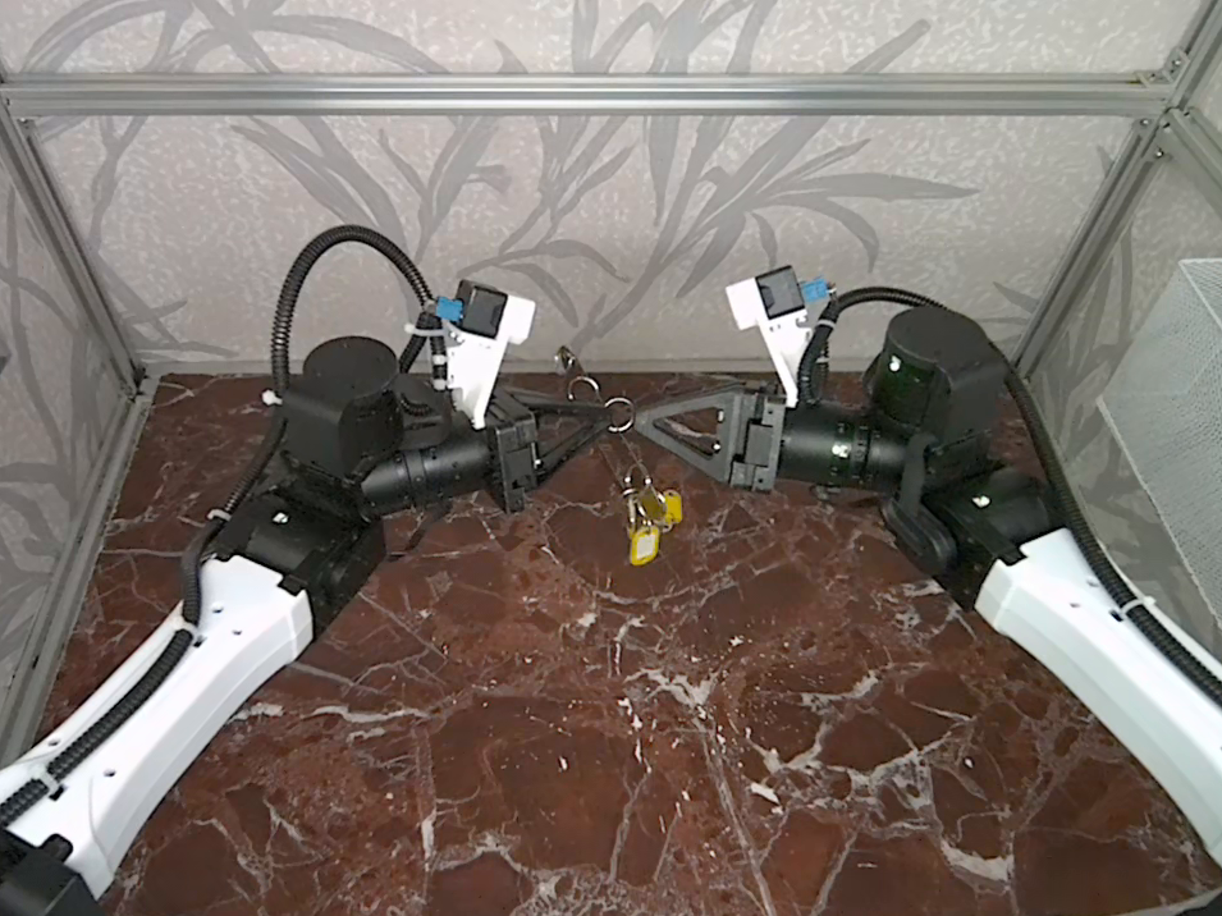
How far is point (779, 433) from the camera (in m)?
0.606
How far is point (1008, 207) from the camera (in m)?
1.112
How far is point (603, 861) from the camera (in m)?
0.848
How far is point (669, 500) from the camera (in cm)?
110.7
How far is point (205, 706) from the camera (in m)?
0.495
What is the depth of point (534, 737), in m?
0.922
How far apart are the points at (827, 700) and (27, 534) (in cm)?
88.5
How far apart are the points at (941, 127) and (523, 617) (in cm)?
70.2
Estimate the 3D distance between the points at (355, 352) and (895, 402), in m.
0.333
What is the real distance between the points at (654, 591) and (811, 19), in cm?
60.8
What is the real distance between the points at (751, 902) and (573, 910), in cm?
15.6
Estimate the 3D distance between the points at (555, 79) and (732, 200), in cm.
25.5
